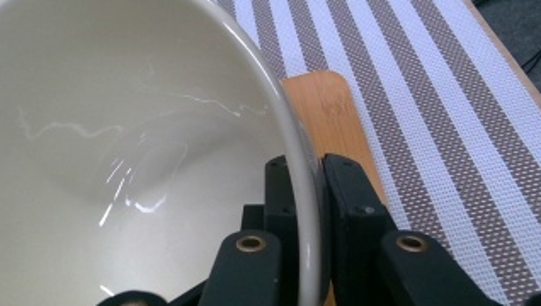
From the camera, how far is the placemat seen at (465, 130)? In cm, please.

I'd say 16.3 centimeters.

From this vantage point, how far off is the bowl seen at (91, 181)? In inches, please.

6.9 inches, roughly.

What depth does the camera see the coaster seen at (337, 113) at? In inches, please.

Estimated at 7.0 inches.

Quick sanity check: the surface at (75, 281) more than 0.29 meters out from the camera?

No.

